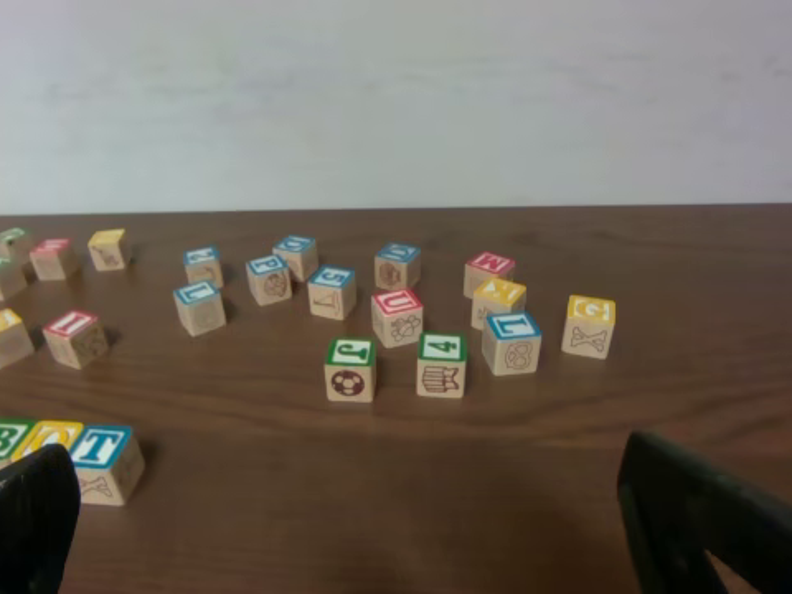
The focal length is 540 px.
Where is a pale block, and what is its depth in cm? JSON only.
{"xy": [593, 312], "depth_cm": 36.5}
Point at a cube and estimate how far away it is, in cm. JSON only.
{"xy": [350, 368], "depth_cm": 33.7}
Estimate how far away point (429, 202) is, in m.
0.617
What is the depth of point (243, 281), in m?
0.497
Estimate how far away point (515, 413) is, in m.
0.332
